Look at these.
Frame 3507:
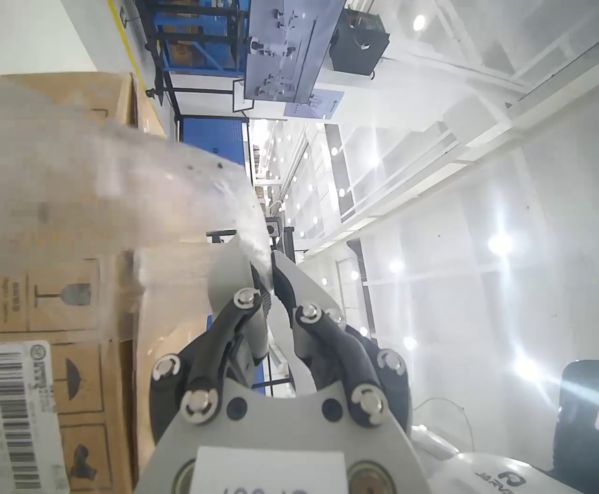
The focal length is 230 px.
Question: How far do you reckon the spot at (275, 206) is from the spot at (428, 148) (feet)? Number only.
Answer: 11.8

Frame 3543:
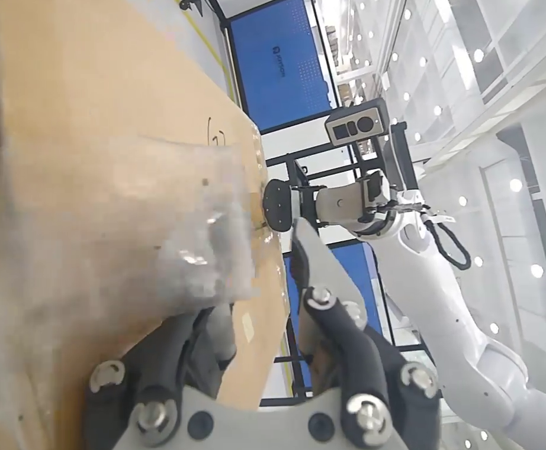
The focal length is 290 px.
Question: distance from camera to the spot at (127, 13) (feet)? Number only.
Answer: 0.4

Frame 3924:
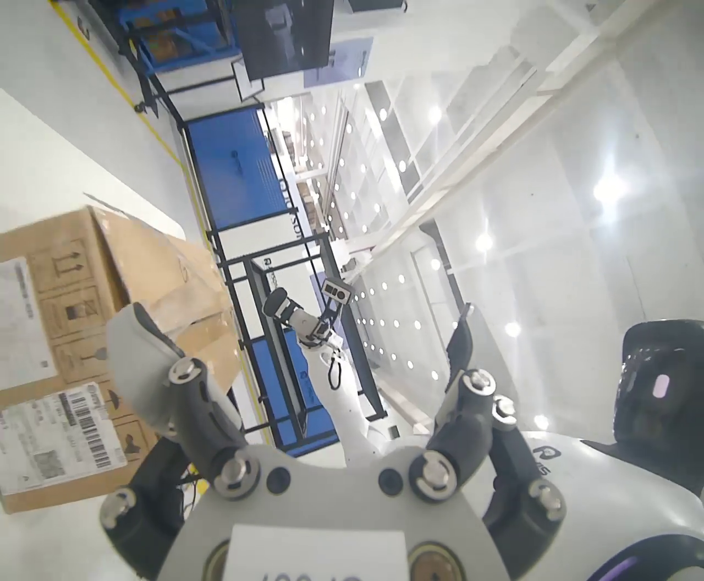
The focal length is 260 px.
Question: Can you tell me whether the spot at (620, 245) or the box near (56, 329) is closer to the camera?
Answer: box near (56, 329)

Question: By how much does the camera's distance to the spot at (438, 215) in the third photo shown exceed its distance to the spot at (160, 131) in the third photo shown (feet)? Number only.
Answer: 9.5

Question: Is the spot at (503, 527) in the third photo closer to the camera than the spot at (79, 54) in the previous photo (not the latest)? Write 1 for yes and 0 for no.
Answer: 1

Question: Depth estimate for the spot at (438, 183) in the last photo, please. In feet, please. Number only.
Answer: 15.6

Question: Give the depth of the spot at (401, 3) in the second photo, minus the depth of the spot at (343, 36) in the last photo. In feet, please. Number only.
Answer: 5.0

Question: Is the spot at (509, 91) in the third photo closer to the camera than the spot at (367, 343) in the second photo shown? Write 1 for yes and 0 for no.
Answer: 0

